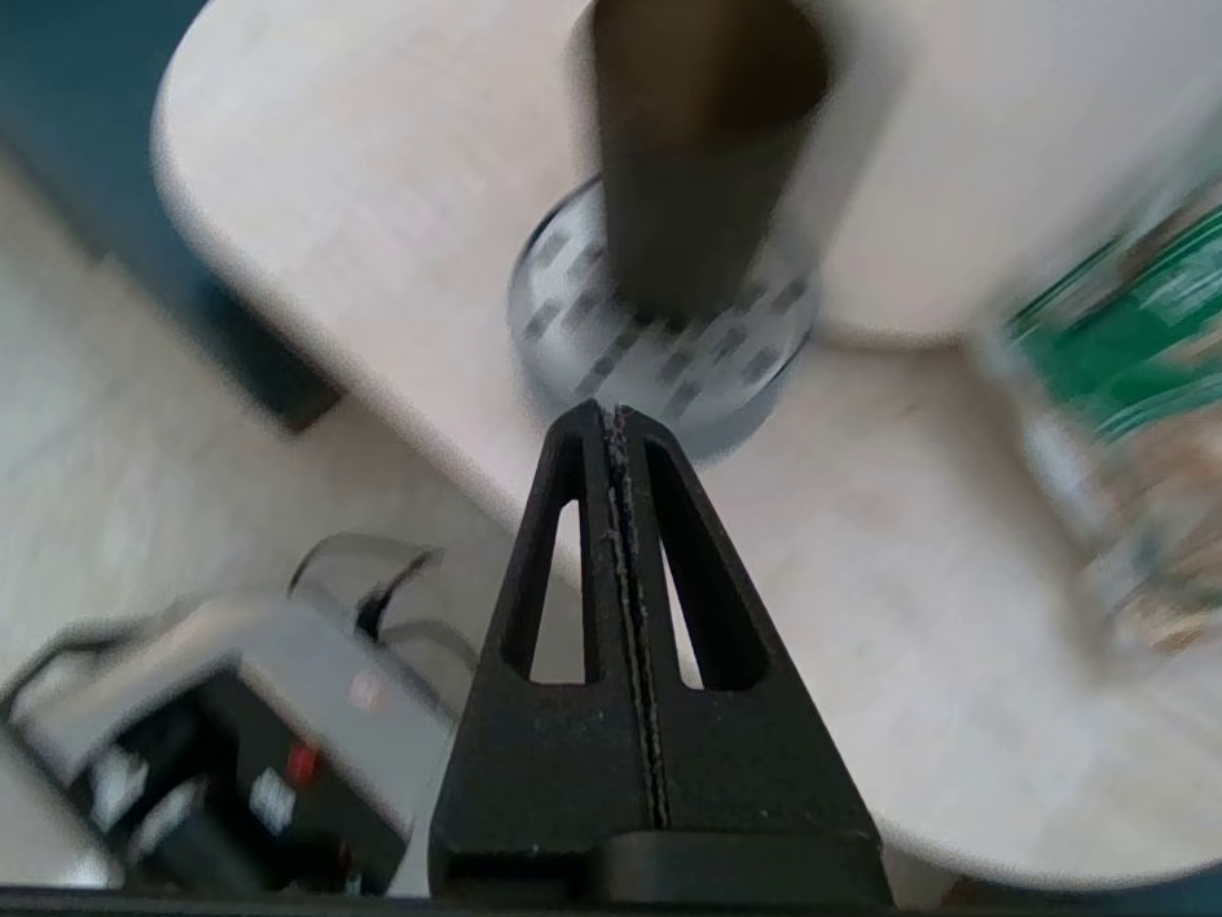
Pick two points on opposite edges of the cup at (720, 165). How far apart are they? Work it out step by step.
Real size: about 6.0 cm
Edges: (597, 165), (796, 165)
Size in the image = 796 - 597 = 199 px
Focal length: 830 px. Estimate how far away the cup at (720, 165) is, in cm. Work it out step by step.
Depth = focal length * real size / size in the image = 830 * 6.0 / 199 = 25.0 cm
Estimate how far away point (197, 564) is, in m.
1.131
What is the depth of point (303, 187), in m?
0.419
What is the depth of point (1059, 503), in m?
0.333
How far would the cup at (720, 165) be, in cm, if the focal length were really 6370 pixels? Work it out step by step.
Depth = focal length * real size / size in the image = 6370 * 6.0 / 199 = 192.1 cm
